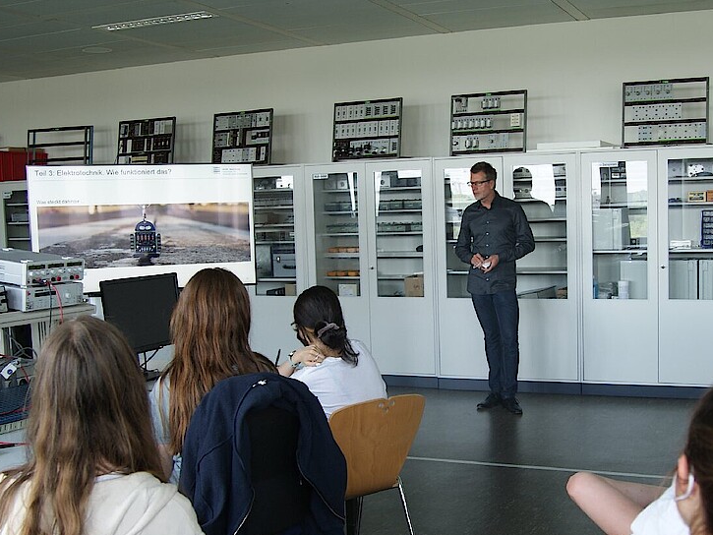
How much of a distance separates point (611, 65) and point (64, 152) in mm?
5432

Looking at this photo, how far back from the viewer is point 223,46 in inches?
326

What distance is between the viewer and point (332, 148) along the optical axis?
8.09 metres

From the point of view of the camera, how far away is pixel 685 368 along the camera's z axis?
650 centimetres

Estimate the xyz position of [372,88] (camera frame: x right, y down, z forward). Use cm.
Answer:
(14, -154, 808)

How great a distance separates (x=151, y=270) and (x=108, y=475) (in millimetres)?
4693

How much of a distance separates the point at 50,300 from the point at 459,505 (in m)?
2.04

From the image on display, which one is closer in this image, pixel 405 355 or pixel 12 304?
pixel 12 304

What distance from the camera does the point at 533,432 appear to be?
571 cm

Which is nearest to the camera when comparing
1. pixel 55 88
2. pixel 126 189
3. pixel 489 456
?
pixel 489 456

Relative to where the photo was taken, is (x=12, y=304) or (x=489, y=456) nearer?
(x=12, y=304)

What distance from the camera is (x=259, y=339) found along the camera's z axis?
8.32 m

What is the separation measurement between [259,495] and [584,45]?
555 cm

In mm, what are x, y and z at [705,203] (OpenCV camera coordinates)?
(2452, -456, 6415)

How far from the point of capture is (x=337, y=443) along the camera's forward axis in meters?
3.10

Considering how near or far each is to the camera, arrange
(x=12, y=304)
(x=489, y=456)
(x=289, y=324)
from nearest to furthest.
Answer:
(x=12, y=304), (x=489, y=456), (x=289, y=324)

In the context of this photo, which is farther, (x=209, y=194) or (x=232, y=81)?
(x=232, y=81)

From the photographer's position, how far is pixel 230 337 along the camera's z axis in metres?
2.97

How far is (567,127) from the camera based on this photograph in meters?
7.33

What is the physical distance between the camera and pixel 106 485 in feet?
6.03

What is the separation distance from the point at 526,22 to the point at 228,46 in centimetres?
262

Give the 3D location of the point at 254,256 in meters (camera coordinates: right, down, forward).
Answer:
(-0.73, -0.08, 6.85)

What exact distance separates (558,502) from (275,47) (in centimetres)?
532
